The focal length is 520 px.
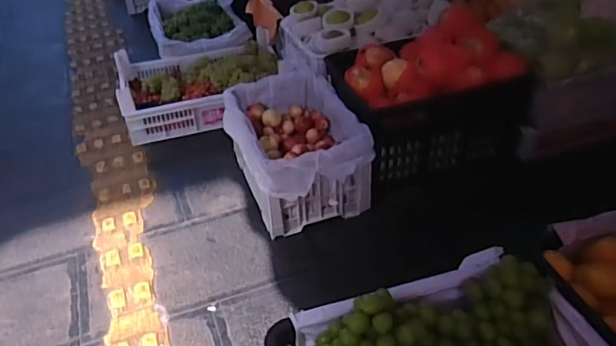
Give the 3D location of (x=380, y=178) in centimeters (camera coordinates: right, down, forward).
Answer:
(19.9, 1.6, 144.1)

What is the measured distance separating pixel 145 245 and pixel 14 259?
0.351 metres

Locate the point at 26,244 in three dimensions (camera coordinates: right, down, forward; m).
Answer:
(-0.758, 0.193, 1.369)

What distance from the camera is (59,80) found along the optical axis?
6.824 ft

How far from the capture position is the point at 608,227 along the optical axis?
943 millimetres

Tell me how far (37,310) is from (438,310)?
91.8 centimetres

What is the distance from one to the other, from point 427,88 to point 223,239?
0.655 m

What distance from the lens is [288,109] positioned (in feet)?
5.140

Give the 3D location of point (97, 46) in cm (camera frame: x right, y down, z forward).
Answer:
(-95.0, -57.3, 231.0)

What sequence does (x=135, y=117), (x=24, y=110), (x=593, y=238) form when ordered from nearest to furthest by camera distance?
1. (x=593, y=238)
2. (x=135, y=117)
3. (x=24, y=110)

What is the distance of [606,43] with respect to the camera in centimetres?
149.0

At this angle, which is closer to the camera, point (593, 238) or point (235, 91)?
point (593, 238)

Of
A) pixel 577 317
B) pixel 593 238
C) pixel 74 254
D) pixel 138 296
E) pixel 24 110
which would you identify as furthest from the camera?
pixel 24 110

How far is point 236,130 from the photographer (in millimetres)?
1391

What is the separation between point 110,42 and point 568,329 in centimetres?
215.7

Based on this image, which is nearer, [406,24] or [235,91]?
[235,91]

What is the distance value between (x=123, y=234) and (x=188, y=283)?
0.884 ft

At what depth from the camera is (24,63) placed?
7.396 feet

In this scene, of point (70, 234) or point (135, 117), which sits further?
point (135, 117)

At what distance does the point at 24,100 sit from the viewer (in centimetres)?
198.5

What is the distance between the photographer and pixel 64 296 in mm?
1223

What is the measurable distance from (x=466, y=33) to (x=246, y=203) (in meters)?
0.760

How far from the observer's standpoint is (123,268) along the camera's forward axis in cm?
127.6
